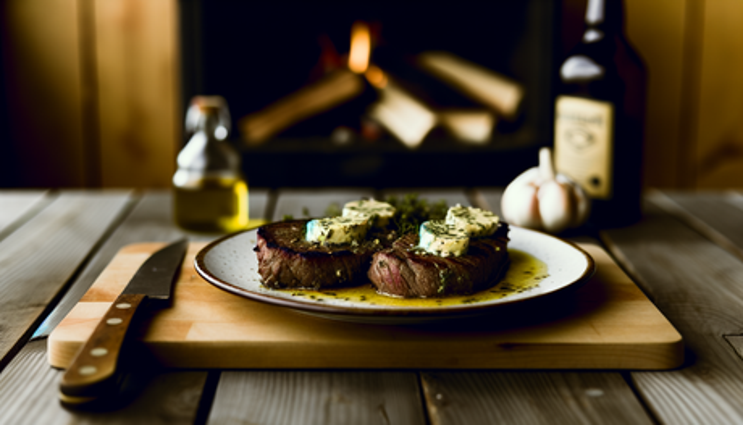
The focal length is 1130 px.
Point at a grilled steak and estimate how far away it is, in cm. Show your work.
Location: (312, 257)
Opposite edges: (259, 256), (388, 246)
Apparent size = √((388 - 259)² + (256 - 246)²) = 129 px
True size ≈ 8.9 cm
Depth = focal length · true size / apparent size = 1130 · 8.9 / 129 = 78.0 cm
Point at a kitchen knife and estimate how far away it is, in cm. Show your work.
Location: (115, 328)
Opposite edges: (68, 403), (181, 239)
Apparent size = √((181 - 68)² + (403 - 239)²) = 199 px
True size ≈ 12.1 cm
Depth = focal length · true size / apparent size = 1130 · 12.1 / 199 = 68.7 cm
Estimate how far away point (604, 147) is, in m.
1.086
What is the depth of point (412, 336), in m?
0.713
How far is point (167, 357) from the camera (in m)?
0.705
